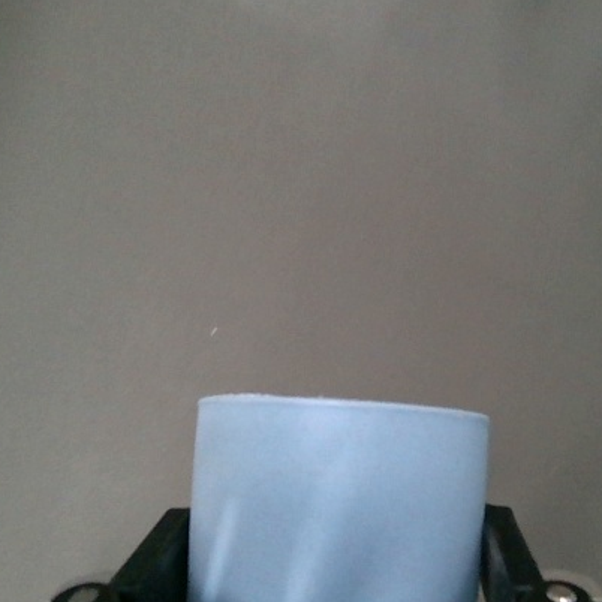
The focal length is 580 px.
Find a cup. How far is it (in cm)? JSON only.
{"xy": [339, 508], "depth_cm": 11.3}
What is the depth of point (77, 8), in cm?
47.3
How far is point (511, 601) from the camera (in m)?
0.118
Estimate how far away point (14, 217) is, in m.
0.511
